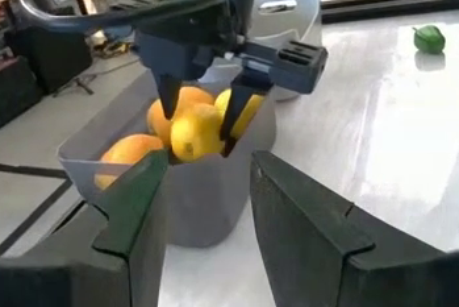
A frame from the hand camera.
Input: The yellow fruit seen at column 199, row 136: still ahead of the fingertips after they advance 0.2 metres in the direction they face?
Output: yes
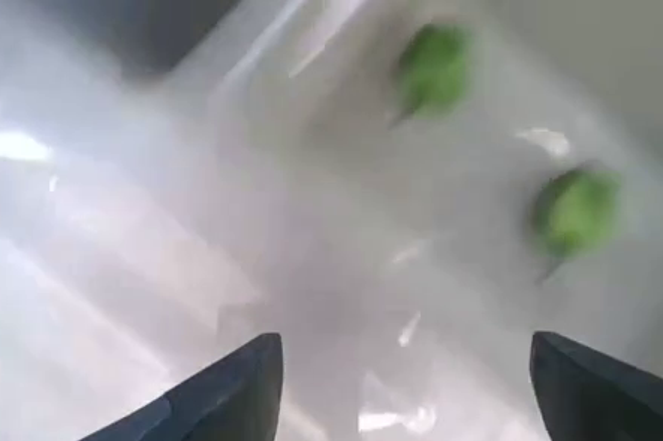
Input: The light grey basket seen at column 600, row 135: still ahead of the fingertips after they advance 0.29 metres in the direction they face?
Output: no
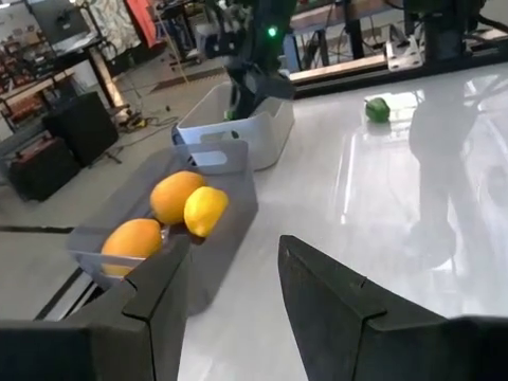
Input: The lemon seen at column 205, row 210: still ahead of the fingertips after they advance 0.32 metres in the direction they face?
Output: no
